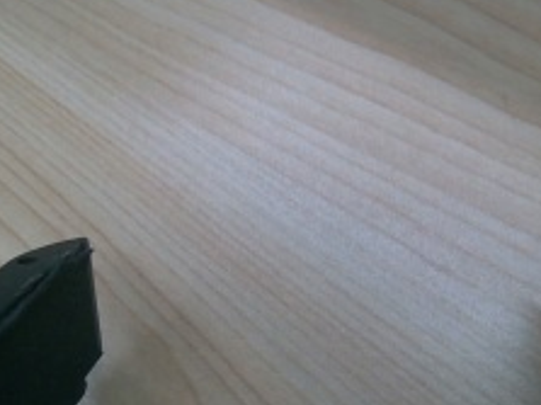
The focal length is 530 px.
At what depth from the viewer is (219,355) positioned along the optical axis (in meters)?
0.10

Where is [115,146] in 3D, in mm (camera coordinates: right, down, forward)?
(-37, -13, 129)

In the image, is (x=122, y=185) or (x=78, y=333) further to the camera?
(x=122, y=185)

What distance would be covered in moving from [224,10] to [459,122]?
0.07 m

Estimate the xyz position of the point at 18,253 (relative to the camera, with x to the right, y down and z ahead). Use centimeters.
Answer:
(-5.5, 1.1, 11.7)

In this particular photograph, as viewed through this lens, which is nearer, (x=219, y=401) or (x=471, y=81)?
(x=219, y=401)

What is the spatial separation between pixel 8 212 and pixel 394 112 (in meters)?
0.09

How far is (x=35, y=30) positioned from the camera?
149 millimetres

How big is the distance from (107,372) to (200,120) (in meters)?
0.06

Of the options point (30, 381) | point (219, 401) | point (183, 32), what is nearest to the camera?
point (30, 381)

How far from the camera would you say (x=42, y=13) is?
0.501 feet

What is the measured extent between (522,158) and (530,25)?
44mm

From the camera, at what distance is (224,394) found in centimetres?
10.0

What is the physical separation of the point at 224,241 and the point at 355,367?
38 millimetres

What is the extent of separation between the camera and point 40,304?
7.0cm

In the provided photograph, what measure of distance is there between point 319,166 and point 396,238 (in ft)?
0.08

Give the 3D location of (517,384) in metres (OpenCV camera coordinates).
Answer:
(0.047, 0.034, 0.096)

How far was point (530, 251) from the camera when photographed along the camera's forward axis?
10.9 cm

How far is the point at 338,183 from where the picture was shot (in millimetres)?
120

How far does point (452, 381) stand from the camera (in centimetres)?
9.8

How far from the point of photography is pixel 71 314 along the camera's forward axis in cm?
7.7

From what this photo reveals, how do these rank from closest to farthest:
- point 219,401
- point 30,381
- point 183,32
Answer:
point 30,381 < point 219,401 < point 183,32

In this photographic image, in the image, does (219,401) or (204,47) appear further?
(204,47)
